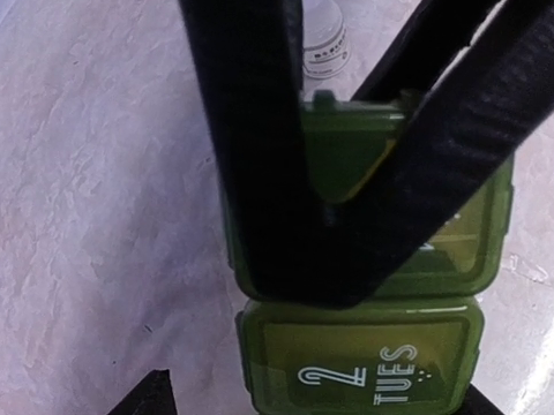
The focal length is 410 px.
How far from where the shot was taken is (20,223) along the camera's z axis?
28.9 cm

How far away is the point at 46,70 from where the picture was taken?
32.3 centimetres

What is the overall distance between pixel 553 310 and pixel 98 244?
0.891ft

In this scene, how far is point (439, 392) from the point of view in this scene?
0.063 metres

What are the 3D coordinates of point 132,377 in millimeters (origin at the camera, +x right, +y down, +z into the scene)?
(-90, 105, 227)

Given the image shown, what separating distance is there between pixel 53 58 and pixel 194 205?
22.8 cm

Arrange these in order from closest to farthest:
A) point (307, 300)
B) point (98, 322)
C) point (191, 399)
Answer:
point (307, 300) < point (191, 399) < point (98, 322)

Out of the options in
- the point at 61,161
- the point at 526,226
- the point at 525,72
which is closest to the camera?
the point at 525,72

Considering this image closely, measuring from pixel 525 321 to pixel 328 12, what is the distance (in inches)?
7.11

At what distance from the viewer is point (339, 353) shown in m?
0.063

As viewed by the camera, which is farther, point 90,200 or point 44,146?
point 44,146

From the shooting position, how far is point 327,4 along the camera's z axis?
0.180 metres

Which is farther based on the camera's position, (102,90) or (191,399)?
(102,90)

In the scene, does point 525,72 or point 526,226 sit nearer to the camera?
point 525,72

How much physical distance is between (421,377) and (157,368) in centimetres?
19.8

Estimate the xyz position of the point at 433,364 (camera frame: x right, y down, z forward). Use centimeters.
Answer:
(2.6, 2.7, 6.1)

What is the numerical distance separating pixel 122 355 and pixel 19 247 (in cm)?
13.6

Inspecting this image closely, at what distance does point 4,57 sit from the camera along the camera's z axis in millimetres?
363

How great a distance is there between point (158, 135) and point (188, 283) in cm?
10.0

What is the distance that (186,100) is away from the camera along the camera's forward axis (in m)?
0.259

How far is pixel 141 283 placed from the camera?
0.238m

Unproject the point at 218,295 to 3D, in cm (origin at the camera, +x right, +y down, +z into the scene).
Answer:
(-3.2, 4.9, 22.1)

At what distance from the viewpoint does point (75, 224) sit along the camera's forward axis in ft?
0.876
